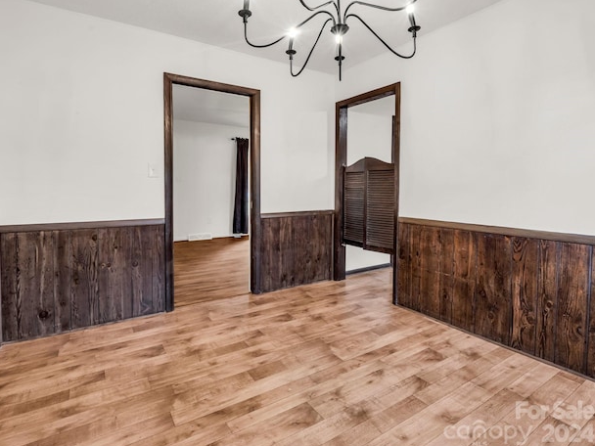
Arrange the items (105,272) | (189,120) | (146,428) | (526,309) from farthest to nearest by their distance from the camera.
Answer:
(189,120), (105,272), (526,309), (146,428)

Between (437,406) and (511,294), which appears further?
(511,294)

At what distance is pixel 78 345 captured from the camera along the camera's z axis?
2.49 meters

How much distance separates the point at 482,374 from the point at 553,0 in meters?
2.36

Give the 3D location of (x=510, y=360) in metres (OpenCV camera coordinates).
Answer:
(1.39, 0.90, 2.26)

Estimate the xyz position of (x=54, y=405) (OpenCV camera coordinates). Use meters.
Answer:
(-1.24, 0.93, 1.80)

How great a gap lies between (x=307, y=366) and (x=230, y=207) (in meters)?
5.97

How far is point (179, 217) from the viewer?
713cm

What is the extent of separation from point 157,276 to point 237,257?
248cm

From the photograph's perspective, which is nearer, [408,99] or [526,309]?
[526,309]

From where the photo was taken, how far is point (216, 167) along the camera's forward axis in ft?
24.9

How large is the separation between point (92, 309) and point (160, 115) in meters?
1.70

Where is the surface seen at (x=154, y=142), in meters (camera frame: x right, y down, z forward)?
(-1.23, -0.69, 3.02)

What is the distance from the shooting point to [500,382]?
199cm

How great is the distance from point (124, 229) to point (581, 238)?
3.26 metres

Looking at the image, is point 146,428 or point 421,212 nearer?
point 146,428

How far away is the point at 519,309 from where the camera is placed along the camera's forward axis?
2390mm

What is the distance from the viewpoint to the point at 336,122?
13.3 feet

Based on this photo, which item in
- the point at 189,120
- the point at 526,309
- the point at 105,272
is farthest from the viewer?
the point at 189,120

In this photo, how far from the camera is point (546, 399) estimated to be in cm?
184

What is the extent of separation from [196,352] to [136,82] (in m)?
2.21

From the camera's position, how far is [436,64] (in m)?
2.91

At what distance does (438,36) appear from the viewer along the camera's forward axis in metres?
2.88
